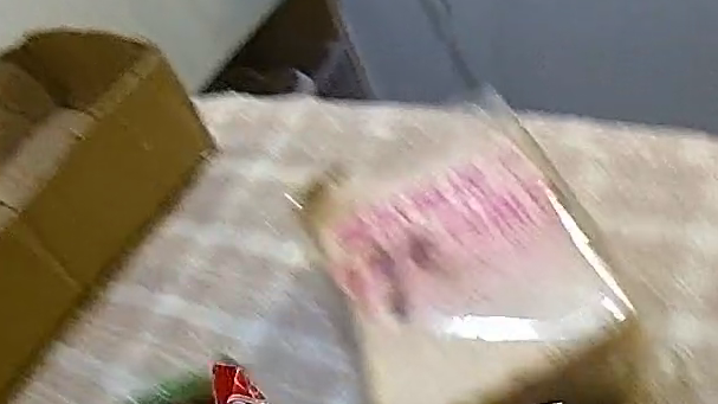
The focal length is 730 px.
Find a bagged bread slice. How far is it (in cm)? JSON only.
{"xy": [477, 286], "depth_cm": 20.4}
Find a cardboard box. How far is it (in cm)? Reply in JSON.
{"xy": [30, 120], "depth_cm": 42.1}
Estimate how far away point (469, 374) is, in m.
0.191
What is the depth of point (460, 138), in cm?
23.4
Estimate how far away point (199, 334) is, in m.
0.281
